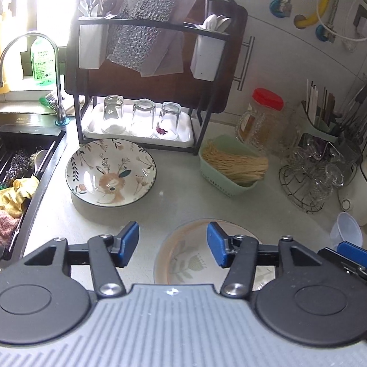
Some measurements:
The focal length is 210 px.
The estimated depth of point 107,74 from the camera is 41.2 centimeters.
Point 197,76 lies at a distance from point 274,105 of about 24.8 centimeters.
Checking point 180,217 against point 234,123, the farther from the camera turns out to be point 234,123.
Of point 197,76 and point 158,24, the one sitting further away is point 197,76.
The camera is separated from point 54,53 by 34.6 centimeters.
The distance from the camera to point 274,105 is 50.1 centimeters.
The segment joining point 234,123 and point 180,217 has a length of 40.0 centimeters.
